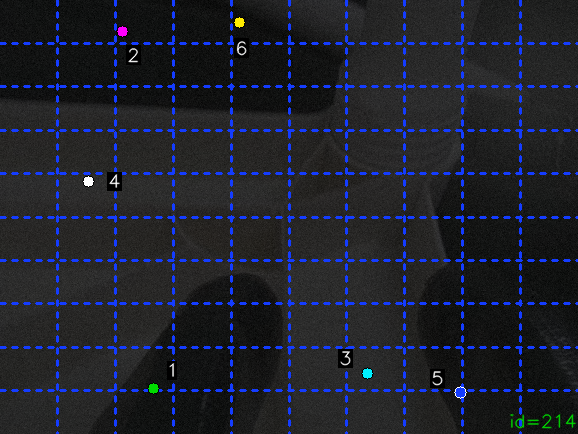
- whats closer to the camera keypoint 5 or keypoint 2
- keypoint 5
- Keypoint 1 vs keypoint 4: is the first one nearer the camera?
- Yes
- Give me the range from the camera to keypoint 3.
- Close to 6.4 inches.
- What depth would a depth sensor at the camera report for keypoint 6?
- Maybe 11.6 inches.
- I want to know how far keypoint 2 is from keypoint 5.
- I'd say 9.6 inches.
